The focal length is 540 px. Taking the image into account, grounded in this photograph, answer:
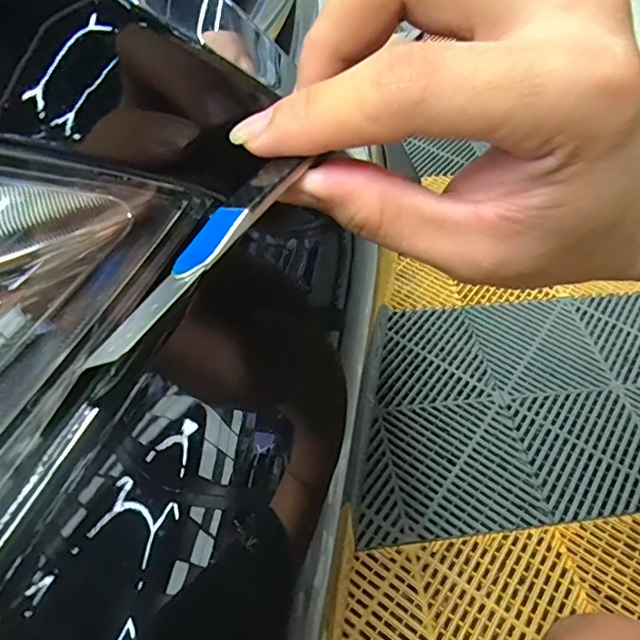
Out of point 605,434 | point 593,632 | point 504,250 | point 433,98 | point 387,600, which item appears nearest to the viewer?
point 433,98

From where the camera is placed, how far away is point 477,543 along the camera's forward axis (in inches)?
27.76

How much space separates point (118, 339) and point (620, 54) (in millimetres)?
126

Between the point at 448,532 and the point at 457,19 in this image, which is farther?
the point at 448,532

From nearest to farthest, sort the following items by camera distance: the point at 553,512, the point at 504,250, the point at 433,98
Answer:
the point at 433,98
the point at 504,250
the point at 553,512

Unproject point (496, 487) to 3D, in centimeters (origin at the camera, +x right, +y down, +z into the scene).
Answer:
(24.6, 23.4, 75.8)

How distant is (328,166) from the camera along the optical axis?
0.507ft

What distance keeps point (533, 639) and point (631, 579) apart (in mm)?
158

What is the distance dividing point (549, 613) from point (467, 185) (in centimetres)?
67.4

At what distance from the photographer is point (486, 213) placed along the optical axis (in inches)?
6.02

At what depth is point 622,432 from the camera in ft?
2.702

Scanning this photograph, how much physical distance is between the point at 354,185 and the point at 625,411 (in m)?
0.854

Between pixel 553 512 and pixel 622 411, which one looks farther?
pixel 622 411

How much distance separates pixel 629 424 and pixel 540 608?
1.088 ft

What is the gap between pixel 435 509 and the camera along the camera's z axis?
2.380ft

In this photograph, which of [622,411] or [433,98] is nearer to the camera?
[433,98]

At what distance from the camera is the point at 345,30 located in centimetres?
14.1

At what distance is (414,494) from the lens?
73.7 centimetres

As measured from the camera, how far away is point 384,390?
853mm

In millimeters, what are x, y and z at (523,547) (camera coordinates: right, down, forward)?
(263, 295, 705)

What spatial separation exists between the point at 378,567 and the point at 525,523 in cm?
20.9

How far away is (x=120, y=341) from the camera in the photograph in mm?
116

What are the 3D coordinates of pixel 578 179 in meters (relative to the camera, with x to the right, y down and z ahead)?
(0.065, -0.035, 0.136)
